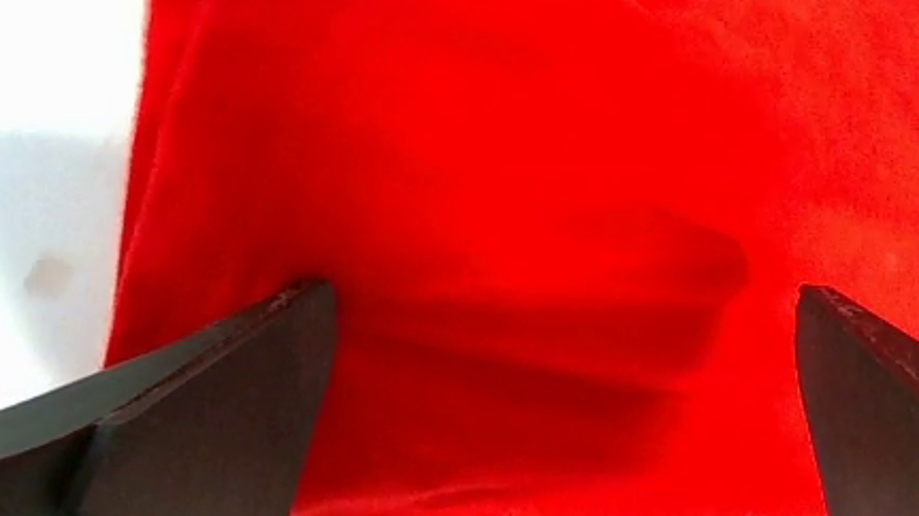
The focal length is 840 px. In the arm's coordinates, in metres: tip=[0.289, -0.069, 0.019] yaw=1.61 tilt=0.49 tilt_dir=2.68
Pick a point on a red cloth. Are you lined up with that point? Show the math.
Red cloth: at (591, 20)
Where the gripper would land: (548, 280)
Gap right in the image ~ 0.009 m
Gap up in the image ~ 0.048 m
Image right, in the arm's axes = (cos(yaw), sin(yaw)) = (cos(1.61), sin(1.61)) = (-0.039, 0.999)
Image up, in the arm's axes = (-sin(yaw), cos(yaw)) = (-0.999, -0.039)
Move = gap right * image right + gap up * image up = 0.009 * (-0.039, 0.999) + 0.048 * (-0.999, -0.039) = (-0.048, 0.007) m
New position = tip + move = (0.289, -0.069) + (-0.048, 0.007) = (0.241, -0.062) m
Distance to move = sqrt((-0.048)**2 + 0.007**2) = 0.049 m
Lined up (within 0.02 m)? 0.049 >= 0.02, so no
